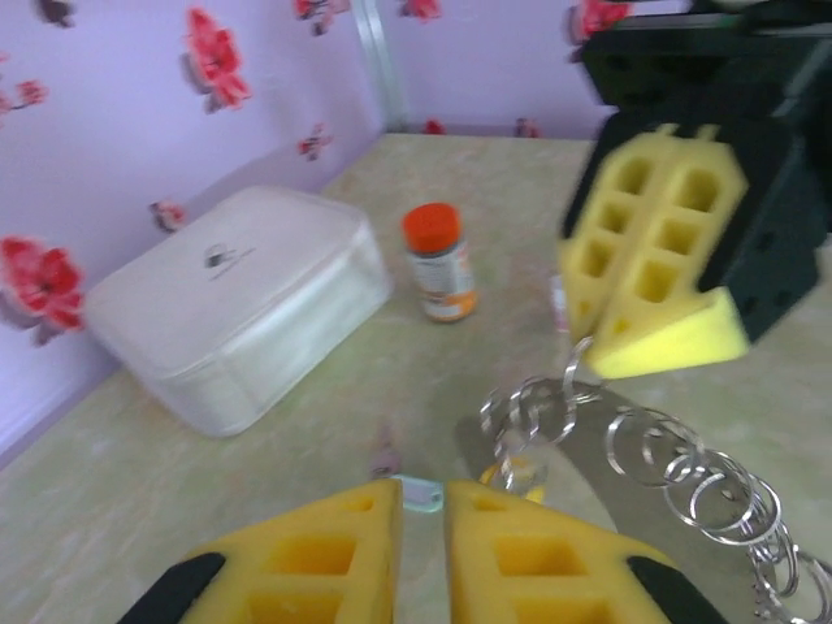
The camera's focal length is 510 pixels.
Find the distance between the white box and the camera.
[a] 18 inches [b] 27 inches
a
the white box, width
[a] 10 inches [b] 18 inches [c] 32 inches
a
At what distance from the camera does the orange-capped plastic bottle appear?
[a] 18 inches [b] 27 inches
a
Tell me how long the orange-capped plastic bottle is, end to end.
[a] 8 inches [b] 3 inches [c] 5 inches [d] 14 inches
c
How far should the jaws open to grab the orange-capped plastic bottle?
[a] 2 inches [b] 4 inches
a
